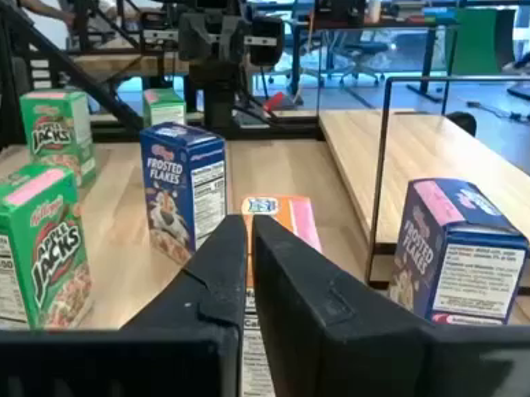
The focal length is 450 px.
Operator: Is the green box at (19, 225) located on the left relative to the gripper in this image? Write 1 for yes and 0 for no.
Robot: 1
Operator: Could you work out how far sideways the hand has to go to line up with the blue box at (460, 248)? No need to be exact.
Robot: Best guess: 114 mm right.
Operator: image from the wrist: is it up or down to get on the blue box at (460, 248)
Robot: Shift down, then it points at the blue box at (460, 248).
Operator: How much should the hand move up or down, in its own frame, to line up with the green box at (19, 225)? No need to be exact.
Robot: The gripper's vertical error to the green box at (19, 225), expressed in its own frame, is 73 mm down.
